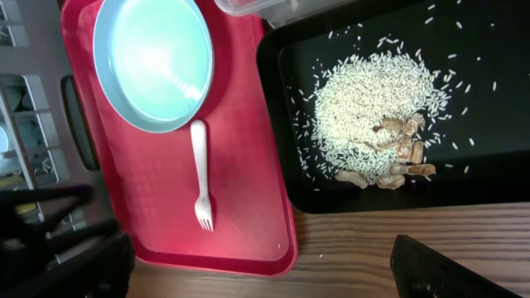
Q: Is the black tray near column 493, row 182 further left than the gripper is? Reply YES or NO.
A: NO
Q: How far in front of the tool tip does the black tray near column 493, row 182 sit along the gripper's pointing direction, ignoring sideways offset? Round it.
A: 0.14 metres ahead.
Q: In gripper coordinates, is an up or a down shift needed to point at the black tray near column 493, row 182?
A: Move the gripper down.
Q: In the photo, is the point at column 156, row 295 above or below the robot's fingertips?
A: In the photo, the point at column 156, row 295 is below the robot's fingertips.
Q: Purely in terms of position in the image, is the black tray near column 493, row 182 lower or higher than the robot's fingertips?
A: In the image, the black tray near column 493, row 182 appears higher than the robot's fingertips.
